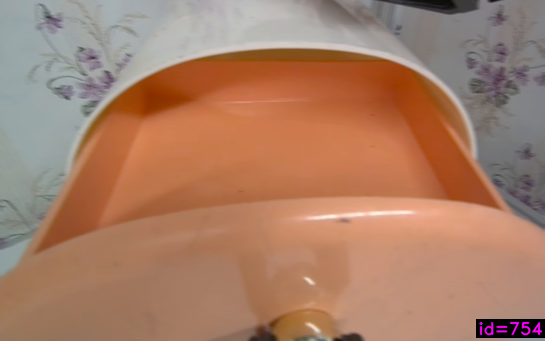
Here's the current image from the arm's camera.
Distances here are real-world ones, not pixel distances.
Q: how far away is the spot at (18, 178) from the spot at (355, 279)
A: 424 mm
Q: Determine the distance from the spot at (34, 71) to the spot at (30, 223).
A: 170 mm
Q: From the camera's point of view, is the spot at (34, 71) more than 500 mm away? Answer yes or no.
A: no
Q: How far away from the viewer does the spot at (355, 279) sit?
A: 89 mm
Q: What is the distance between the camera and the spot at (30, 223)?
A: 419 mm
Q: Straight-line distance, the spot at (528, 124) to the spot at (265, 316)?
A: 509 mm
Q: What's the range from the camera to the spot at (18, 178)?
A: 392 mm
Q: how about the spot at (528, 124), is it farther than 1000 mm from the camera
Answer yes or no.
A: no
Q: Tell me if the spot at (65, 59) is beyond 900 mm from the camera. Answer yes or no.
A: no
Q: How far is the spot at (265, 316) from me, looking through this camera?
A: 95 mm
